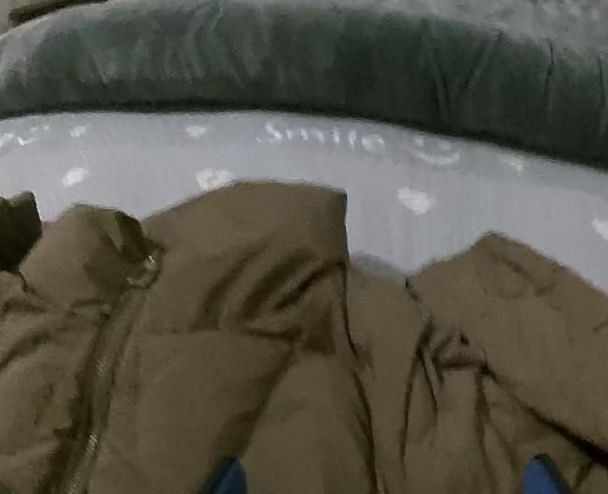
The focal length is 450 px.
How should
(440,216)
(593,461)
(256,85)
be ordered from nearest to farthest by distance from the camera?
1. (593,461)
2. (440,216)
3. (256,85)

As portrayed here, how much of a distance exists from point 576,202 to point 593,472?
13.34 inches

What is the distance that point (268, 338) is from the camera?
23.6cm

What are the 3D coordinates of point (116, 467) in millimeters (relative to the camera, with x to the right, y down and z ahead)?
(-94, 99, 187)

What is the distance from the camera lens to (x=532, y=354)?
0.224m

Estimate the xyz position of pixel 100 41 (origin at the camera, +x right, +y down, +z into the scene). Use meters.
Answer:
(-0.304, -0.310, 0.573)

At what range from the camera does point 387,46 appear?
507mm

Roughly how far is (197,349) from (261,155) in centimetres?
31.7

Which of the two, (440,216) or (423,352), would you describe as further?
(440,216)

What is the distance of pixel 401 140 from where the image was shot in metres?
0.528

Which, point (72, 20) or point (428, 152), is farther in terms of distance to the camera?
point (72, 20)

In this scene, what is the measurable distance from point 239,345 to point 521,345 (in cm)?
15.7

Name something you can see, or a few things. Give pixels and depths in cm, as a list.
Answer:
- thick dark grey blanket (381,52): 51.1 cm
- large olive-brown puffer jacket (306,414): 20.8 cm

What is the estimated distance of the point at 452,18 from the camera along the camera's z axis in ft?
1.634

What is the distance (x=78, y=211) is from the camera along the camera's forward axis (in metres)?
0.276

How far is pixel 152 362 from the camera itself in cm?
22.1

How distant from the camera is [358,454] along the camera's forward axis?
19.3 centimetres

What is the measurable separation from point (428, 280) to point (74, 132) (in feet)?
1.851
